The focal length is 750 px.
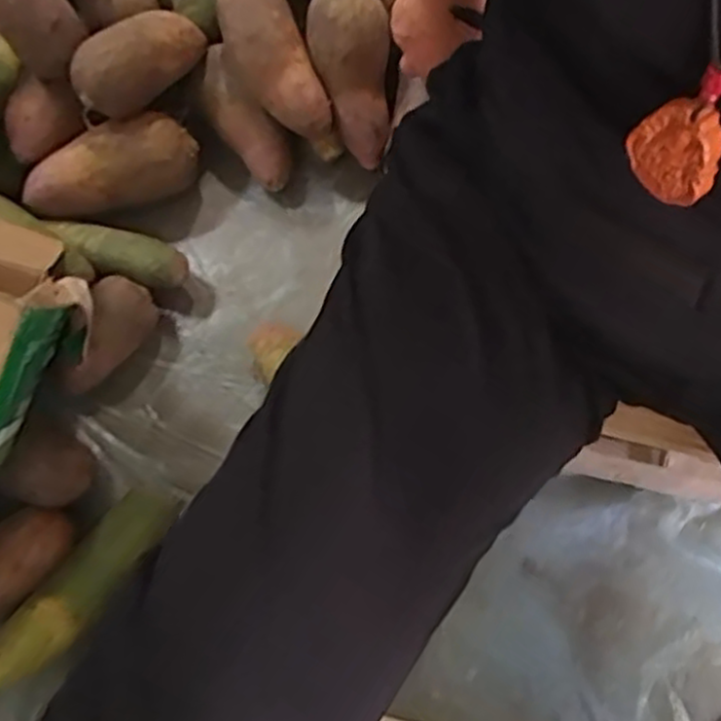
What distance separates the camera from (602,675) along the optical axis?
2.010 feet

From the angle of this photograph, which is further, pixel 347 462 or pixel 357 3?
pixel 357 3

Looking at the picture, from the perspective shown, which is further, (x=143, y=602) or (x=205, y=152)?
(x=205, y=152)

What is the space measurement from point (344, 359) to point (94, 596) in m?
0.424

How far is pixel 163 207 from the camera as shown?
84.9cm

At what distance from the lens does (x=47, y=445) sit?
0.694 m

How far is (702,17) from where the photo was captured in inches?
8.51

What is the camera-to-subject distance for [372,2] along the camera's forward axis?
0.747m

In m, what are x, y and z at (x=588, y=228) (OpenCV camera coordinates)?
(0.105, -0.060, 0.328)

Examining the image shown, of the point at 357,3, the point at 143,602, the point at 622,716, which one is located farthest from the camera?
the point at 357,3

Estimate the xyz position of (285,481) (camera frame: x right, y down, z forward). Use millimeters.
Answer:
(-28, 50, 318)

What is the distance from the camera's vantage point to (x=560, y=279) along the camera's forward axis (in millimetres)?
353

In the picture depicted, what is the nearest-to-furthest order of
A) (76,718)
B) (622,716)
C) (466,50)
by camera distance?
1. (76,718)
2. (466,50)
3. (622,716)

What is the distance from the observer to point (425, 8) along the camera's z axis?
585 mm

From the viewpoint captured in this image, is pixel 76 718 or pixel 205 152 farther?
pixel 205 152

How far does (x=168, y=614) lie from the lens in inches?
11.64

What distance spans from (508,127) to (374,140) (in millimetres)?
451

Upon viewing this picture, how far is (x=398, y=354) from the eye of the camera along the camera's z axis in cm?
33.8

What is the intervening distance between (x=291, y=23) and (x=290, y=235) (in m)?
0.209

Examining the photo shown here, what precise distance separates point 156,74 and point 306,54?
5.66 inches

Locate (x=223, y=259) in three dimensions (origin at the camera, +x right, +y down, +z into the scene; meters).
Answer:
(-0.134, -0.105, 0.815)

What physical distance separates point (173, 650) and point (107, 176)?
0.597m

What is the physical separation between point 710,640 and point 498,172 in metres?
0.480
